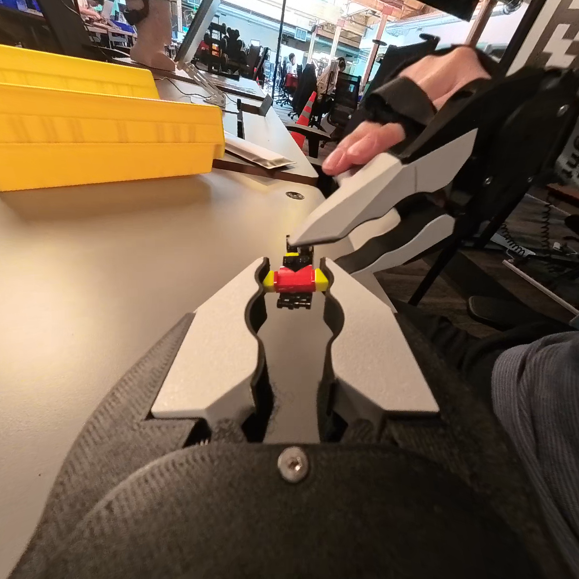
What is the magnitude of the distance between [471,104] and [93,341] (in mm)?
251

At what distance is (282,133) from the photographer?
0.85m

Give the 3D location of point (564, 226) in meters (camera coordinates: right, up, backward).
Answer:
(3.568, 0.817, -3.233)

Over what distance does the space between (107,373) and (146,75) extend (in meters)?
0.54

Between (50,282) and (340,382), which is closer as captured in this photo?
(340,382)

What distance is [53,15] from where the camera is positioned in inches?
56.68

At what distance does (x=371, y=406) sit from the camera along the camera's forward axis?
6.4 cm

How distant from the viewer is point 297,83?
463.3 centimetres

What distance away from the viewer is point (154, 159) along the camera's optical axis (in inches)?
14.80

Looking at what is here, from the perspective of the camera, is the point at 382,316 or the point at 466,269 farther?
the point at 466,269

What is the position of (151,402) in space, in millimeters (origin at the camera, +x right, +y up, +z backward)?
(-34, -28, -66)

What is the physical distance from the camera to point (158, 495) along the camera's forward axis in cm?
4.7

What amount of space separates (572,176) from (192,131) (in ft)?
1.38

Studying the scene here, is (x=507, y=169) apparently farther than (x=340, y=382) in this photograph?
Yes

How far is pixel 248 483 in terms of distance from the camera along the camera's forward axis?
0.158ft

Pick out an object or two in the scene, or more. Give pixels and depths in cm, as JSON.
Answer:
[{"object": "yellow bin", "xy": [98, 135], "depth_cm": 31.3}, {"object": "small lego model", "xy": [296, 283], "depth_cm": 12.0}, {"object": "pale tabletop", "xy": [104, 262], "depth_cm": 24.2}]

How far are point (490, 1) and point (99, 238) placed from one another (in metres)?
7.51

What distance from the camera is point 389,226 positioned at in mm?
174
